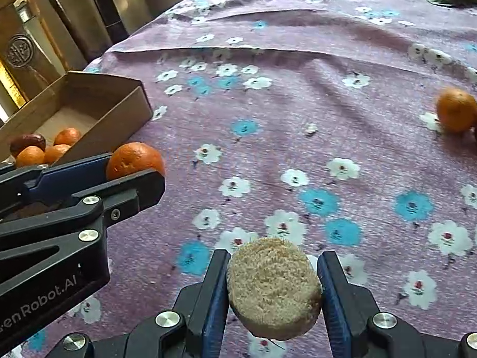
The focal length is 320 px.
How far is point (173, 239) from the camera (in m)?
0.193
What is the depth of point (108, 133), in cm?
25.7
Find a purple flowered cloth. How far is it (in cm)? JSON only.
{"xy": [295, 81], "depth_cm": 28.5}
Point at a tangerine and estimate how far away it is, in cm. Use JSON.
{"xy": [456, 107], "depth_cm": 19.0}
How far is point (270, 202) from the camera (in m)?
0.200
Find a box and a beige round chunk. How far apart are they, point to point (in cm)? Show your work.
Box: at (88, 105), depth ≈ 34.3 cm
Beige round chunk: at (275, 292), depth ≈ 9.5 cm
Difference across the image ≈ 26.2 cm
Depth difference = 34.3 - 9.5 = 24.8 cm
Distance = √(difference across the image² + depth difference²) = √(26.2² + 24.8²) = 36.1 cm
